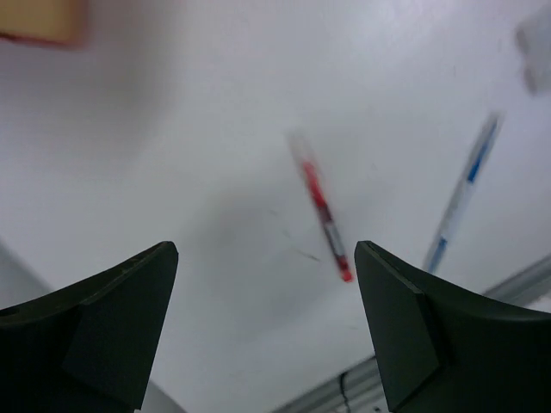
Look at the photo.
### Tell me the distance from the camera to the blue pen at (461, 198). Answer in meters. Tell me briefly.
It's about 0.257 m away.

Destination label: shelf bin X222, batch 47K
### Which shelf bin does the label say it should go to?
Shelf bin X222

### Checking: how far is pixel (161, 280) from the blue pen at (461, 198), in meters? Tell me briefly.
About 0.229 m, straight-line.

### distance from camera to pixel (448, 144), in meters? Tell me briefly.
The camera is 0.246 m from pixel (448, 144).

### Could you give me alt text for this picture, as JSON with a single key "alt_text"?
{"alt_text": "Blurry view from above a white table, with a black two-fingered gripper near a red pen and a blue pen."}

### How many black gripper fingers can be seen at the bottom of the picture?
Two black gripper fingers can be seen.

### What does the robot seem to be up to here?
It seems to be reaching down to pick up a pen from a white table.

